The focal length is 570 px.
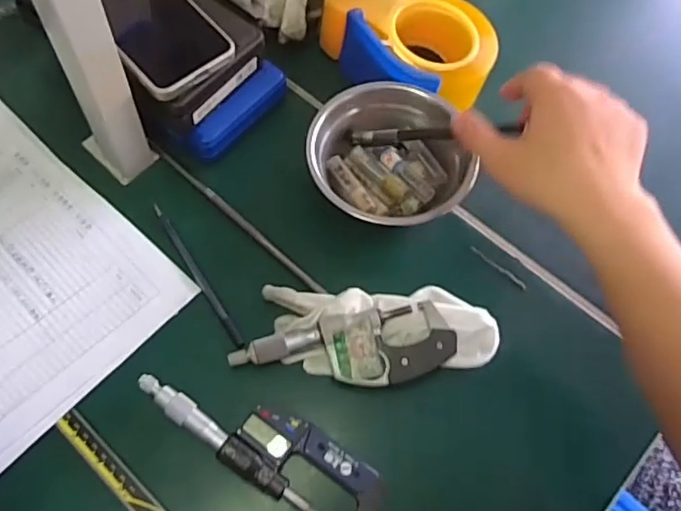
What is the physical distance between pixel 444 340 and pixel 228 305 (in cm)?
16.2

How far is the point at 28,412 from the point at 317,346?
20.8 cm

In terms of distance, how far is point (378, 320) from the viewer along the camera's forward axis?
0.41 metres

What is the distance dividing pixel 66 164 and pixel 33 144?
1.45 inches

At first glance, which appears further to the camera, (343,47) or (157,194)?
(343,47)

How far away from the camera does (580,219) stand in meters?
0.35

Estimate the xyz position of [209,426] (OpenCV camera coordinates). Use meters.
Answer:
(-0.090, 0.117, 0.378)

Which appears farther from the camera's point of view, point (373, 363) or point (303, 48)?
point (303, 48)

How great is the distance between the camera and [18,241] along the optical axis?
0.43 m

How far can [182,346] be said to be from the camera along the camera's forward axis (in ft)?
1.37

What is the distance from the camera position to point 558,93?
0.37m

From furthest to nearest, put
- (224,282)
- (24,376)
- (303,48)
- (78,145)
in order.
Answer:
(303,48) → (78,145) → (224,282) → (24,376)

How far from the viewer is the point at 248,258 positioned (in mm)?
455

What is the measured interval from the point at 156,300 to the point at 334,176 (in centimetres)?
17.3

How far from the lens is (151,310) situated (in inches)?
16.59

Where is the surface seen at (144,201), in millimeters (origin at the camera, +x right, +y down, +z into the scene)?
(-163, -44, 467)

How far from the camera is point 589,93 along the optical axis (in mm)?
373

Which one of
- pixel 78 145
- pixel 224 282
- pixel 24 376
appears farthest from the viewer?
pixel 78 145

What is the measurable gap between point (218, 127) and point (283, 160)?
2.62 inches

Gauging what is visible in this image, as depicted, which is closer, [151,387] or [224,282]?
[151,387]

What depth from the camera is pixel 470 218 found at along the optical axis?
49.2 cm

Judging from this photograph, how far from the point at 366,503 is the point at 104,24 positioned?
352 mm

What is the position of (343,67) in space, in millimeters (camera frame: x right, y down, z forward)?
(1, -170, 539)
